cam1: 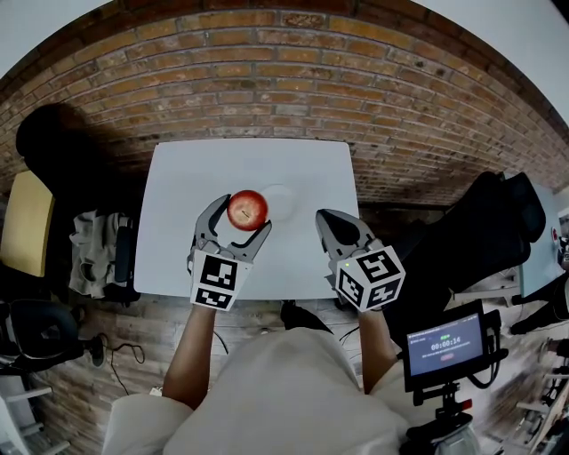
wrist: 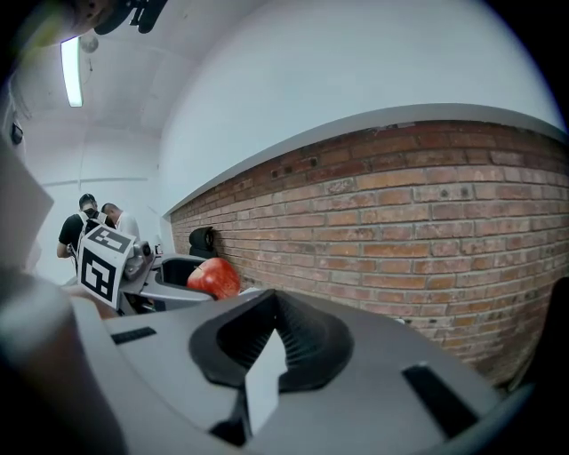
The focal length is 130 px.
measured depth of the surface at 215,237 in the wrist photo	990 mm.
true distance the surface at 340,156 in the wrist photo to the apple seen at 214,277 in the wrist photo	514 mm.
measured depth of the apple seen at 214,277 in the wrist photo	167 mm.
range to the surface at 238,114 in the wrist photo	498 mm.
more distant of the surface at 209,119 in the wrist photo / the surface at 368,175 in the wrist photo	The surface at 209,119 in the wrist photo.
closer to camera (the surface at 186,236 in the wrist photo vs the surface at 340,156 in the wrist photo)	The surface at 340,156 in the wrist photo.
